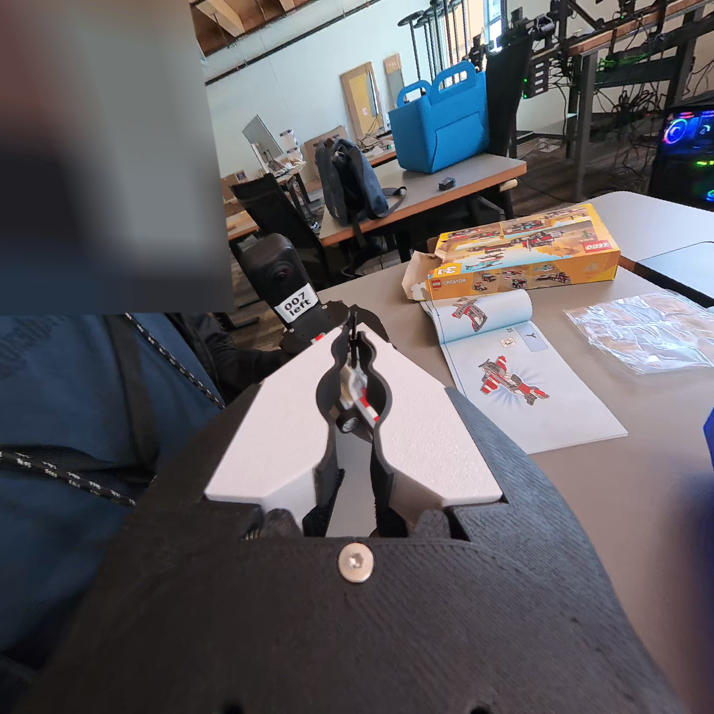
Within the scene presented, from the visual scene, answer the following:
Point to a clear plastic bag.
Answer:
(649,340)

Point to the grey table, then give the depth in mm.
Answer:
(599, 521), 235 mm

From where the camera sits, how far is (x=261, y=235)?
2.706 meters

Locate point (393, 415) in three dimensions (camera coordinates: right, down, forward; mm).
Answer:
(10, 17, 85)

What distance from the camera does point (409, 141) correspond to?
1373 millimetres

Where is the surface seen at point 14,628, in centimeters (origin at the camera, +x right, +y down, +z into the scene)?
(-19.1, 15.1, 16.7)

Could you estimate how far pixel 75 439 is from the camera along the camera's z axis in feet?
0.702

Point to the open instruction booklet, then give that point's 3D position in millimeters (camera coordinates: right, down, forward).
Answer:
(521, 386), at (192, 34, 349)

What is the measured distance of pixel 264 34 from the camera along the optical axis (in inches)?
190.75

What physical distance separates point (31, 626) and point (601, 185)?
3332 mm

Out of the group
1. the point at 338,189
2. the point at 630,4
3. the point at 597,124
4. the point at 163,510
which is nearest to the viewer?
the point at 163,510

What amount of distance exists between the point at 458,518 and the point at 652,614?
250mm

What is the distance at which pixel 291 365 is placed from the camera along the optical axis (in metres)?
0.105

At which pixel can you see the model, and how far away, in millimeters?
(357, 390), 172 millimeters

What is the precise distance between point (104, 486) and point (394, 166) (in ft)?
6.802

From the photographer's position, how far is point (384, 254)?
2666mm

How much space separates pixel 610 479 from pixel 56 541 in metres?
0.407

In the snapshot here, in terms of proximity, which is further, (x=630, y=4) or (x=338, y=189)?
(x=630, y=4)

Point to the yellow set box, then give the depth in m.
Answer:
[521, 263], 0.459 m

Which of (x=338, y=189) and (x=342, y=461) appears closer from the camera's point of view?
(x=342, y=461)

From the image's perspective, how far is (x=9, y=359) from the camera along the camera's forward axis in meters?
0.197

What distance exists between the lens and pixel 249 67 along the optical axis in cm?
492.7
